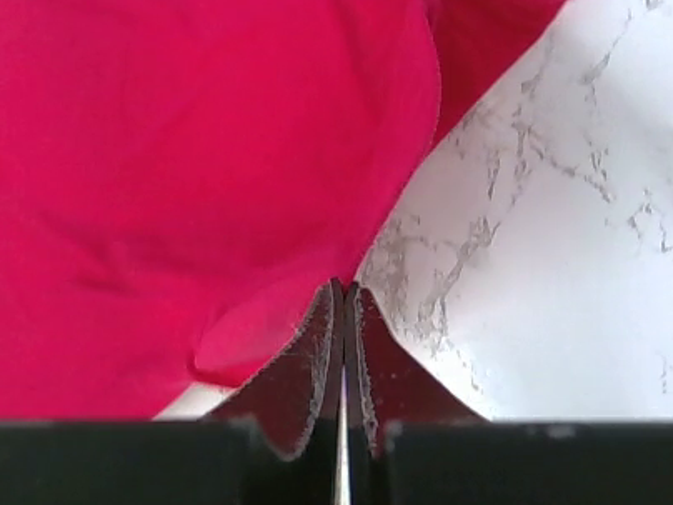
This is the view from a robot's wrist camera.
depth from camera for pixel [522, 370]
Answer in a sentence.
The camera is separated from pixel [522, 370] by 295 millimeters.
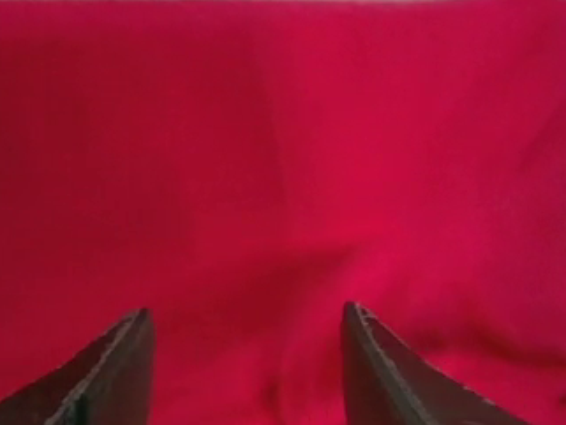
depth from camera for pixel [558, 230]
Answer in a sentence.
The camera is separated from pixel [558, 230] by 272 millimeters.
